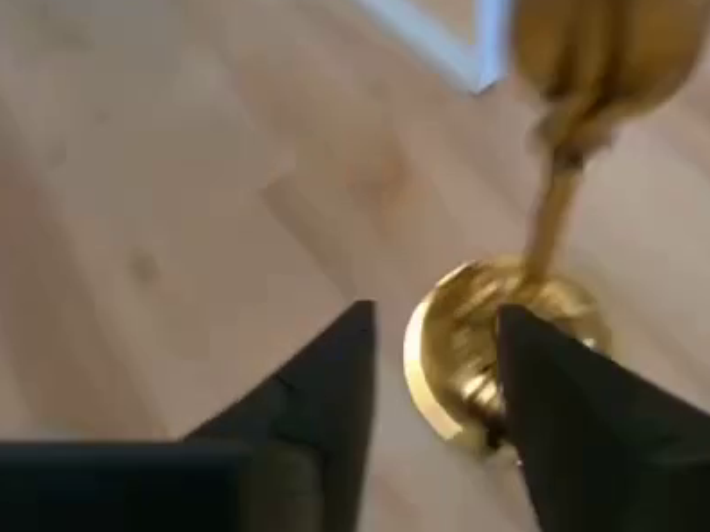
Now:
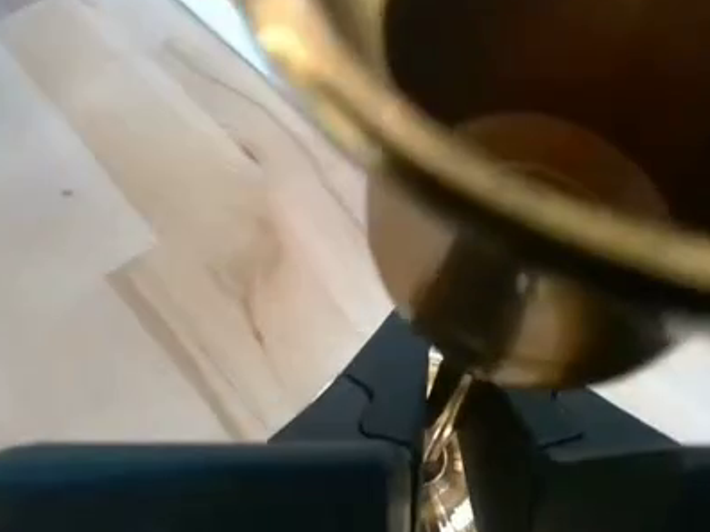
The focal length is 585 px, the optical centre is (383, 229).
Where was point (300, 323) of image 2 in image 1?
[423, 232]
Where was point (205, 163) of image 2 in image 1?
[338, 99]
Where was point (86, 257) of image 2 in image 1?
[242, 175]
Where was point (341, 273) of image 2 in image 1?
[460, 191]
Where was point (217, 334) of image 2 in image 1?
[353, 239]
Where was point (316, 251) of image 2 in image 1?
[437, 173]
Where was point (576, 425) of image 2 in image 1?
on the gripper
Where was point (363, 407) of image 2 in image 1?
on the gripper
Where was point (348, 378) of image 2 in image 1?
on the gripper
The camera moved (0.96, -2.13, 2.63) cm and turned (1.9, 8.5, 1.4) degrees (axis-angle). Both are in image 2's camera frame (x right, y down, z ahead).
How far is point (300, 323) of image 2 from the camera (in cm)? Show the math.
In image 1: (423, 232)
Lens distortion: small
Corrected for the turn = (423, 232) rotated by (-1.9, -8.5, -1.4) degrees = (336, 252)
Disparity in y = 252 − 323 = -71 px
Pixels from centre = 252 − 229 = 23 px
Depth = (focal length × move down − pixels from centre × move ahead) / disparity = (585 × (-2.13) − 23 × 2.63) / (-71) = (-1246.05 − 60.49) / (-71) = -1306.54 / (-71) = 18.4 cm
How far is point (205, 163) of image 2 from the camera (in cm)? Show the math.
In image 1: (338, 99)
Lens distortion: small
Corrected for the turn = (338, 99) rotated by (-1.9, -8.5, -1.4) degrees = (247, 119)
Disparity in y = 119 − 163 = -44 px
Pixels from centre = 119 − 229 = -110 px
Depth = (focal length × move down − pixels from centre × move ahead) / disparity = (585 × (-2.13) − (-110) × 2.63) / (-44) = (-1246.05 − (-289.3)) / (-44) = -956.75 / (-44) = 21.7 cm
